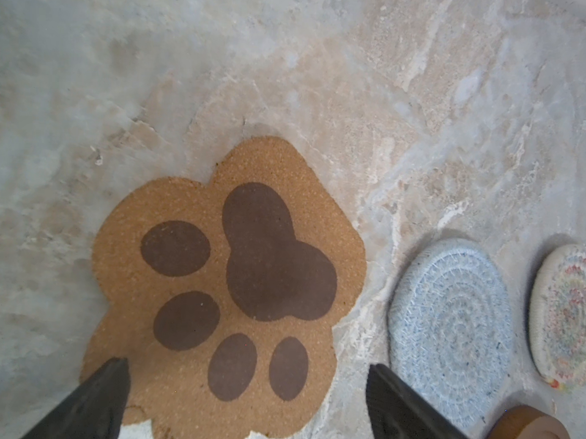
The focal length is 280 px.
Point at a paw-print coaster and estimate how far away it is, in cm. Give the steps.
Location: (229, 264)
Endpoints: (98, 281), (353, 303)
Size in pixels = √((353 - 98)² + (303 - 281)²) = 256 px
Physical size ≈ 11.0 cm
Depth = focal length × physical size / size in pixels = 280 × 11.0 / 256 = 12.0 cm
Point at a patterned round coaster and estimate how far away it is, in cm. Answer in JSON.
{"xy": [568, 308], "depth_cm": 21.6}
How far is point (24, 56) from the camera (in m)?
0.10
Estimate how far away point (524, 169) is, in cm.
21.7
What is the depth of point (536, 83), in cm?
22.7
